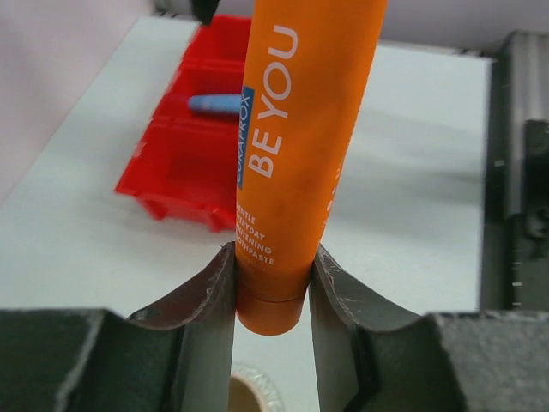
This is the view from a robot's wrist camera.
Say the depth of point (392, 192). ~47.7 cm
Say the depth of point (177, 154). ~51.5 cm
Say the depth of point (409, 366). ~4.4 cm
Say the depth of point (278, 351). ~39.5 cm
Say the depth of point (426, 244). ~43.9 cm
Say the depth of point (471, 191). ~46.7 cm
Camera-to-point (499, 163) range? ~48.7 cm
